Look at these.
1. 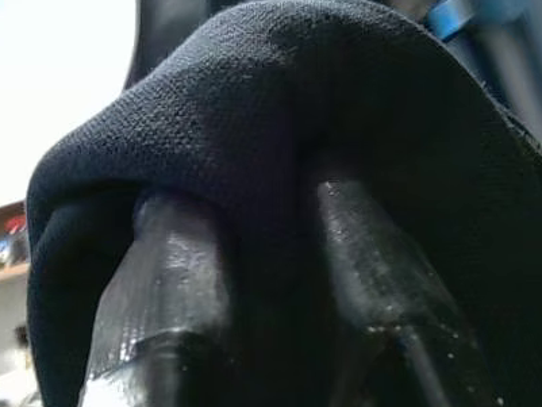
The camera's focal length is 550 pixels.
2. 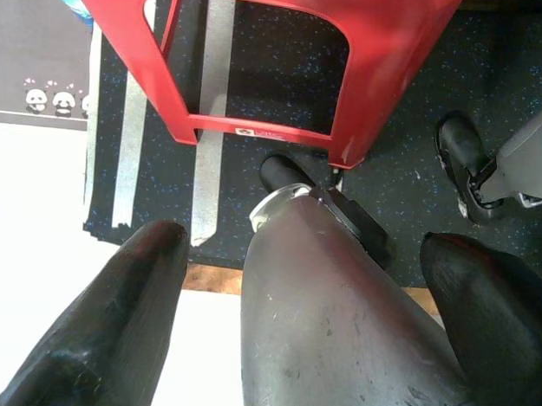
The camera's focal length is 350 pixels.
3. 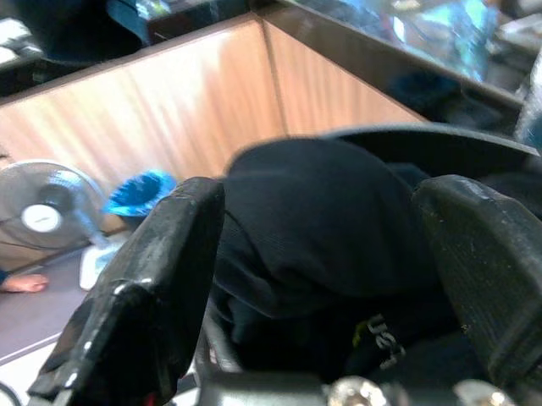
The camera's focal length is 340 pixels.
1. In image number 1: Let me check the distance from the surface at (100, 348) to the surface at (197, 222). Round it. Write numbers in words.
Two centimetres.
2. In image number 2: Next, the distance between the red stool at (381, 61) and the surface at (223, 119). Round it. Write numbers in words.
Twenty-five centimetres.
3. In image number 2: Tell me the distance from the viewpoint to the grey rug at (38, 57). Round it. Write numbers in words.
Seventy-seven centimetres.
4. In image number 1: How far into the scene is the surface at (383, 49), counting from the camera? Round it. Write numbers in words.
Nine centimetres.
